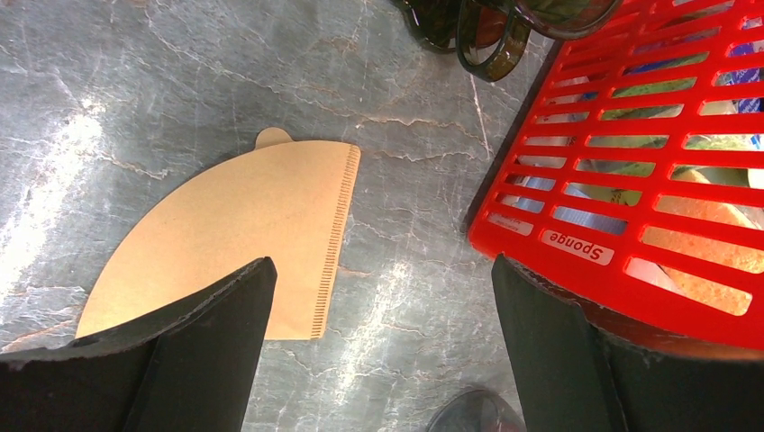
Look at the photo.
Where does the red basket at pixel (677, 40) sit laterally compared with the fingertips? right 14.9 cm
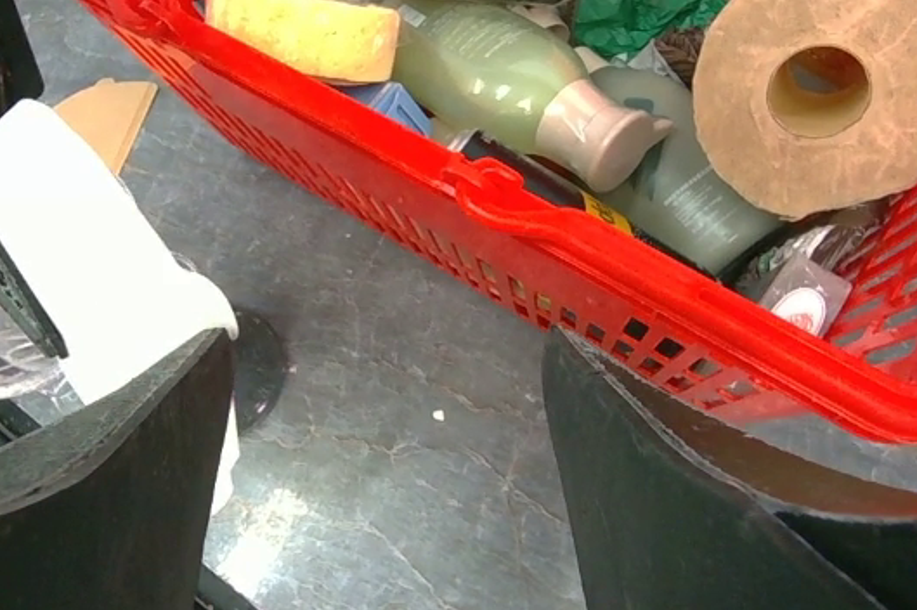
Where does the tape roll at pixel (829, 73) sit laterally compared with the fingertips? right 20.2 cm
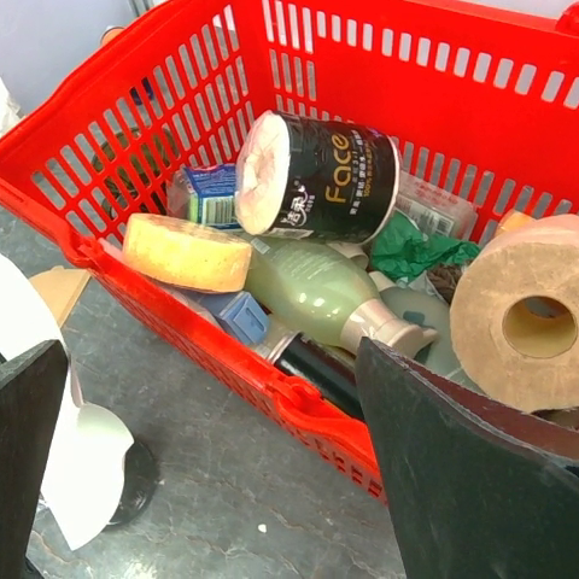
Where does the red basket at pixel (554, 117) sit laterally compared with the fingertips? right 24.6 cm
